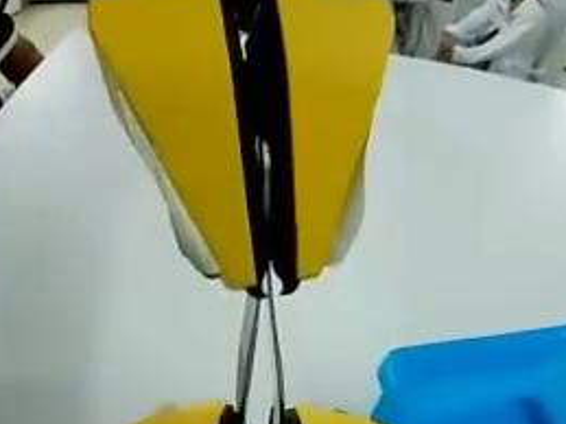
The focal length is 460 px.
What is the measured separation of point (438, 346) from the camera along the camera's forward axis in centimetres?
16.8

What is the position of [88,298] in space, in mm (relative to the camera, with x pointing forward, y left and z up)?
(225, 101, -46)

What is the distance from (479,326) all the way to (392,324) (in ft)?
0.189

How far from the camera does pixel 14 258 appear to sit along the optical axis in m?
0.235

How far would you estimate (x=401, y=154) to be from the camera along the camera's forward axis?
0.423 meters

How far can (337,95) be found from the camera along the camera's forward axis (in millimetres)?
68

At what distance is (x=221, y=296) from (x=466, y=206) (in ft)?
0.739

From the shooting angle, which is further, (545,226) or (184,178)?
(545,226)

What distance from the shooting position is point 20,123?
364mm

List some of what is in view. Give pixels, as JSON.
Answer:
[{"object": "slim steel tweezers", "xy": [258, 363]}]

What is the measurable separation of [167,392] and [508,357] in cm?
15.2

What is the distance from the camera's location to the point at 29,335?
197mm

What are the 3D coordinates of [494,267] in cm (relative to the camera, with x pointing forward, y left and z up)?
(30.2, -15.0, -4.0)

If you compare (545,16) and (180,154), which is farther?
(545,16)

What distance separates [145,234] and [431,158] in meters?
0.281

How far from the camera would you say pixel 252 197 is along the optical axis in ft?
0.221

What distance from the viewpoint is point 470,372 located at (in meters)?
0.180

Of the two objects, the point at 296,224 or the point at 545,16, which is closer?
the point at 296,224
